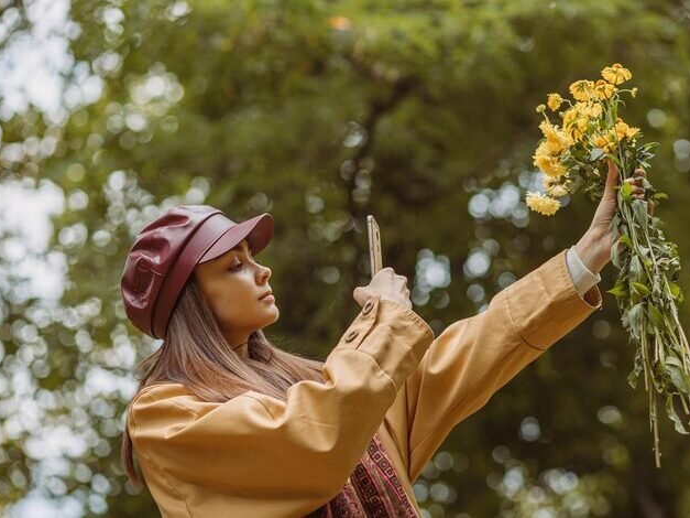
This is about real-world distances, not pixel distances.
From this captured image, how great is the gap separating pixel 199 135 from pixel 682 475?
11.7 ft

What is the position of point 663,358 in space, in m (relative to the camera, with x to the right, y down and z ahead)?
(0.64, 0.20, 2.82)

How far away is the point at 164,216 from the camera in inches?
123

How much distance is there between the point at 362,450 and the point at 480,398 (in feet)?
1.55

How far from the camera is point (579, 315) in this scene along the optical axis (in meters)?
2.97

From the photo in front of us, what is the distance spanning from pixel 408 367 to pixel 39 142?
5.20 m

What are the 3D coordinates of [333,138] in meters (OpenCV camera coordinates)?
(-0.06, -0.62, 7.30)

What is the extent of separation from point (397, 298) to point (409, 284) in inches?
185

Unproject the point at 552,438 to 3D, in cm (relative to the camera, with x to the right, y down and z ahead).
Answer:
(119, 102, 806)

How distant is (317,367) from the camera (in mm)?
3193

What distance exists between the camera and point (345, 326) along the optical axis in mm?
7376

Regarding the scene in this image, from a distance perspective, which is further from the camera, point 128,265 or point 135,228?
point 135,228

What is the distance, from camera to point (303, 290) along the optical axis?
298 inches

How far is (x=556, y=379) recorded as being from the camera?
780 centimetres

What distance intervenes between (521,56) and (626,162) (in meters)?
4.13

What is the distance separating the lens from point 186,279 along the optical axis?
3052mm

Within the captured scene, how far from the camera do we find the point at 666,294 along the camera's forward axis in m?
2.87

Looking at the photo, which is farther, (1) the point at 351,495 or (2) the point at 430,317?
(2) the point at 430,317

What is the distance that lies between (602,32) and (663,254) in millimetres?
3969

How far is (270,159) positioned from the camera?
7361 mm

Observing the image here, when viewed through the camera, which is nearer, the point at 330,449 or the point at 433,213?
the point at 330,449
